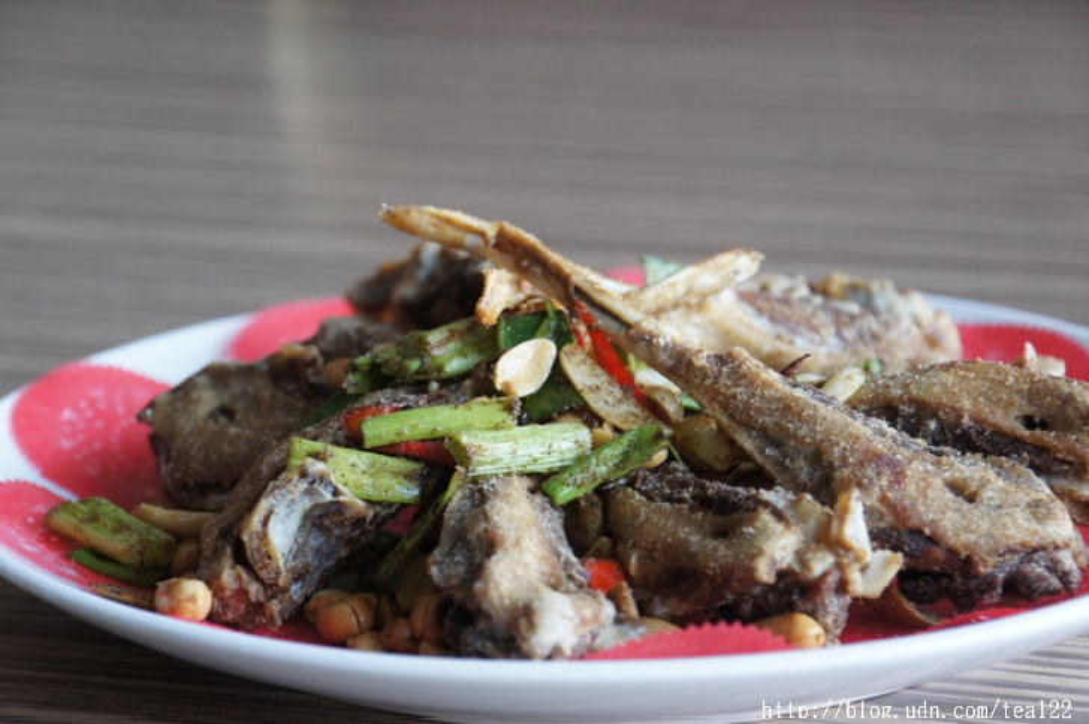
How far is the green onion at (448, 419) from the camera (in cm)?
94.8
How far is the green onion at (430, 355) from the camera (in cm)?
97.8
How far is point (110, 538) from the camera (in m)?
0.927
